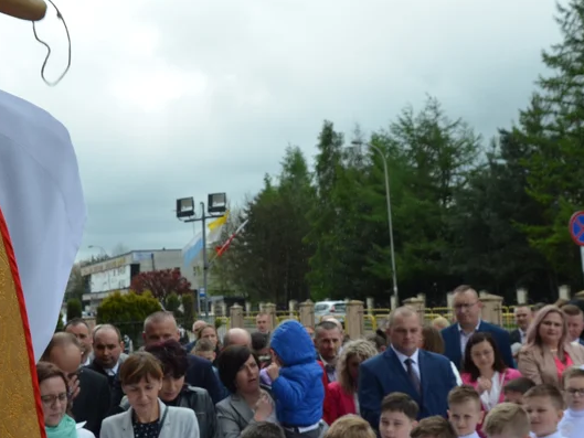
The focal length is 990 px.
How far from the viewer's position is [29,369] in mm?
1294

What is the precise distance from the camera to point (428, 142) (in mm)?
60398

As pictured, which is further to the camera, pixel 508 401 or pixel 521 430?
pixel 508 401

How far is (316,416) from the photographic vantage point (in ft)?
25.0

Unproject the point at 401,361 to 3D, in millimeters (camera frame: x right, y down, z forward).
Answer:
(874, 1144, 7995)

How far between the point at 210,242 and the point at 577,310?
229 feet

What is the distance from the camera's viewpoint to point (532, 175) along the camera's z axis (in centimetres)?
4658

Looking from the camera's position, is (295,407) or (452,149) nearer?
(295,407)

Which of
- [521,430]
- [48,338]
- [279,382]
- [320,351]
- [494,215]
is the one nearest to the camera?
[48,338]

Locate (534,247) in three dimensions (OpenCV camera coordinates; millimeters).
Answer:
(10774, 1313, 45168)

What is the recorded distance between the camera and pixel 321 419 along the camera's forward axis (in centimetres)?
786

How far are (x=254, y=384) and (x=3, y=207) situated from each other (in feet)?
21.5

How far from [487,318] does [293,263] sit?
42239mm

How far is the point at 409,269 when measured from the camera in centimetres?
5473

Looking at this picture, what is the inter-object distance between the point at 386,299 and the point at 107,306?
30066 millimetres

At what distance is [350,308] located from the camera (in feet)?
97.1

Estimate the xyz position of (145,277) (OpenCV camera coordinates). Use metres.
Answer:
(-6.74, 2.68, 45.20)

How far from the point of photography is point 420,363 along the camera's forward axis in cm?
807

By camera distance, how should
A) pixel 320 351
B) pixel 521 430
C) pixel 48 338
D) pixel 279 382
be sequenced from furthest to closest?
1. pixel 320 351
2. pixel 279 382
3. pixel 521 430
4. pixel 48 338

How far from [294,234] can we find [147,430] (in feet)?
198

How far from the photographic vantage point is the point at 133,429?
660cm

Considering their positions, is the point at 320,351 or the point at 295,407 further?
the point at 320,351

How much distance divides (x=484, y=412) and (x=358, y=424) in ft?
7.91
